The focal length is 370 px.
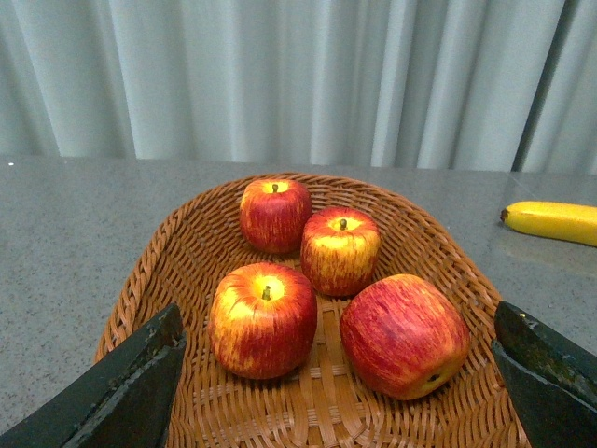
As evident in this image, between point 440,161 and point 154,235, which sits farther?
point 440,161

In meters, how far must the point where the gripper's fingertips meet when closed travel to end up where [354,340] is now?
0.13

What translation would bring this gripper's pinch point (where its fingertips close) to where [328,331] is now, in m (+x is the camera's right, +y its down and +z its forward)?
(0.015, 0.057, 0.183)

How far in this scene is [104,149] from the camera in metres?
0.66

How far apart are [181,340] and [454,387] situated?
0.19 meters

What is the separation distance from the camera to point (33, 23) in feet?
1.75

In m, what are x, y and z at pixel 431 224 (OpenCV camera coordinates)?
(0.115, -0.004, 0.321)

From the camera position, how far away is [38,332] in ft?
0.95

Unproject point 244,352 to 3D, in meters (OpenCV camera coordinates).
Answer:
(-0.030, 0.070, 0.211)

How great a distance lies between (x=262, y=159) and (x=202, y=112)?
127 mm

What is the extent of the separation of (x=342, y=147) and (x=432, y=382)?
1.607 ft

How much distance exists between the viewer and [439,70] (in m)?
0.56

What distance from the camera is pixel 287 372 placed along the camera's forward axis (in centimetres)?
23.0

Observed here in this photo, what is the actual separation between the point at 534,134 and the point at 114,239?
647 mm

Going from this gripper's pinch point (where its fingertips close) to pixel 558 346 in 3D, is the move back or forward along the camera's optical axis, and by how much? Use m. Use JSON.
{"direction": "back", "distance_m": 0.024}

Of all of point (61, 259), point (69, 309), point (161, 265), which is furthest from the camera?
point (61, 259)

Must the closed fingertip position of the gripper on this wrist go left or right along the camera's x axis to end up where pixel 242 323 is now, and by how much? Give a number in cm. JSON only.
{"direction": "left", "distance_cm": 4.0}

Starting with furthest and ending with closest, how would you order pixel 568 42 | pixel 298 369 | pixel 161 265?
pixel 568 42, pixel 161 265, pixel 298 369

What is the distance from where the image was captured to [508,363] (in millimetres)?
91

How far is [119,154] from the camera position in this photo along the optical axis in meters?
0.68

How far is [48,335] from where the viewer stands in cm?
28.7

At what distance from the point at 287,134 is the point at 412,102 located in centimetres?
21.4

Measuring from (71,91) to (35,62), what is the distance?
2.23 inches

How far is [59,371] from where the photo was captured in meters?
0.26

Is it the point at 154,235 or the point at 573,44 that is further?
the point at 573,44

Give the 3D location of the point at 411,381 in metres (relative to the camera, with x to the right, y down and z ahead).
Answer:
(0.061, 0.082, 0.200)

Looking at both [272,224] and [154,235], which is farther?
[272,224]
